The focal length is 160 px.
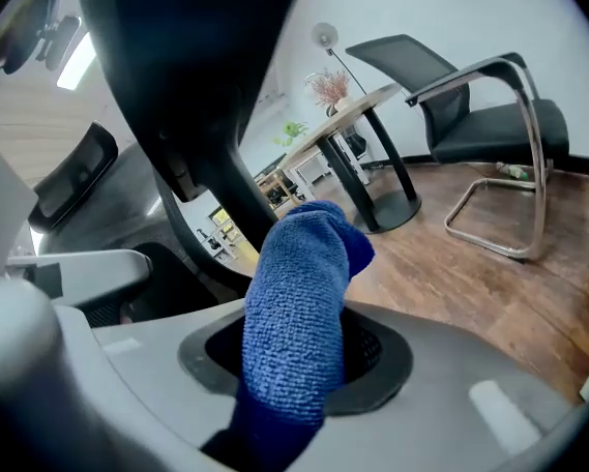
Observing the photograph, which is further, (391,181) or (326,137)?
(391,181)

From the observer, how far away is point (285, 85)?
8.515 ft

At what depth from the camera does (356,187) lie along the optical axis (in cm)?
93.3

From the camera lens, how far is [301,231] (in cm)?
8.5

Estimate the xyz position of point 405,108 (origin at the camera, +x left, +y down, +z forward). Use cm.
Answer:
(-102.7, -114.6, 97.5)

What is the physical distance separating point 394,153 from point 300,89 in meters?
2.692

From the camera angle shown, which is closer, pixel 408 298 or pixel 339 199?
pixel 408 298

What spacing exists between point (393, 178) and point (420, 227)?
0.982 metres

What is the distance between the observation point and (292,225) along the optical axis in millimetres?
89

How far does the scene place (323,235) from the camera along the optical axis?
0.086 meters

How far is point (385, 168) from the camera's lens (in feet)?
6.132

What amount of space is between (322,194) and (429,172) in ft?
6.549

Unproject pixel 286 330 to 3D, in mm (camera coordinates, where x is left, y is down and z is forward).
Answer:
(3, 37, 57)

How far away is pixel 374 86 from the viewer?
1.052 meters

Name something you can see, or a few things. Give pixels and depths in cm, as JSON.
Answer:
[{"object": "nubby blue cloth", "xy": [296, 312], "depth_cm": 6.0}]

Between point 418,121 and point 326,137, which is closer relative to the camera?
point 326,137

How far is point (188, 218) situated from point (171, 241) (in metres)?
5.563

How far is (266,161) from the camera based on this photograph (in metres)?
4.438
